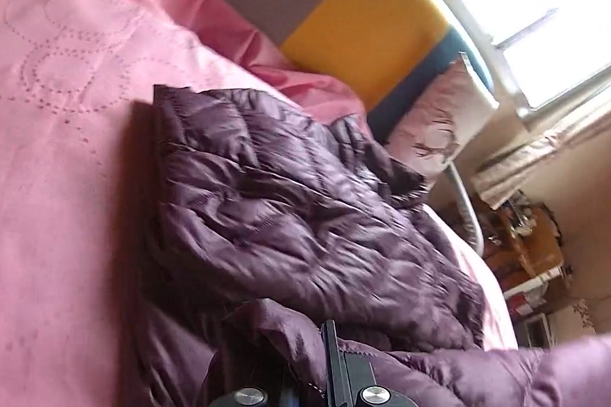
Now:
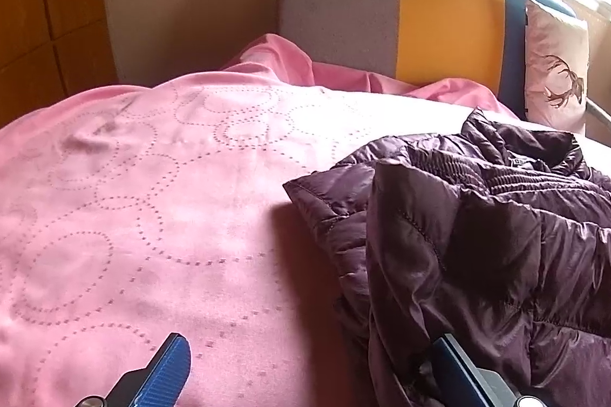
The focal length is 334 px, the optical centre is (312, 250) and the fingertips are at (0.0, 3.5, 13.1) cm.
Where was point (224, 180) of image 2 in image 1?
out of view
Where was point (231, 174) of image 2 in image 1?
[9, 150]
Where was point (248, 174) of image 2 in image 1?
[28, 158]
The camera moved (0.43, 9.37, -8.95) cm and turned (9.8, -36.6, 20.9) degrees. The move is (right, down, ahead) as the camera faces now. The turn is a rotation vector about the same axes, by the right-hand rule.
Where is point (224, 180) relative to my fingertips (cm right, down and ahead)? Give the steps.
Same point in image 1: out of view, so can't triangulate
Estimated depth ≈ 30.2 cm
Right of the camera ≈ -8.2 cm
Down from the camera ≈ -6.6 cm
Offset = (right, down, depth) − fingertips = (-8.2, -6.6, 30.2) − (0.0, 3.5, 13.1) = (-8.2, -10.1, 17.1) cm
If I closed now, would that point be between the fingertips? no
